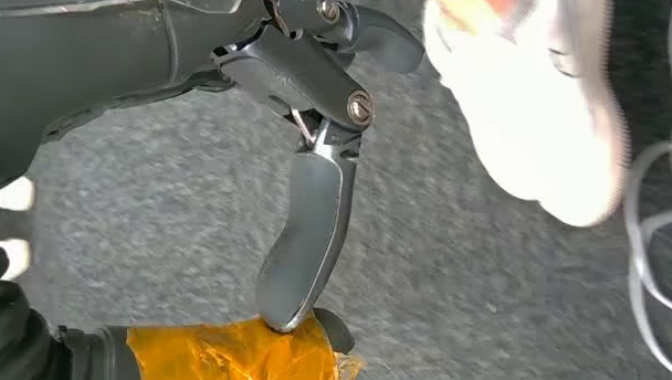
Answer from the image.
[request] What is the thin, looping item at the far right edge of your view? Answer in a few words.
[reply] A pale cable or cord
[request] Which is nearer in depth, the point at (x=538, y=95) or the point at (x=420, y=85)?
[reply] the point at (x=538, y=95)
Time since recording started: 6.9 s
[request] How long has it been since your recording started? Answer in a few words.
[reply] 6.9 seconds
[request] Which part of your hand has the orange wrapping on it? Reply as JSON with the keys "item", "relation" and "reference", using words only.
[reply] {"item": "orange wrapping", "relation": "on", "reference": "the digit at the bottom left"}
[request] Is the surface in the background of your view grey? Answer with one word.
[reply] Yes
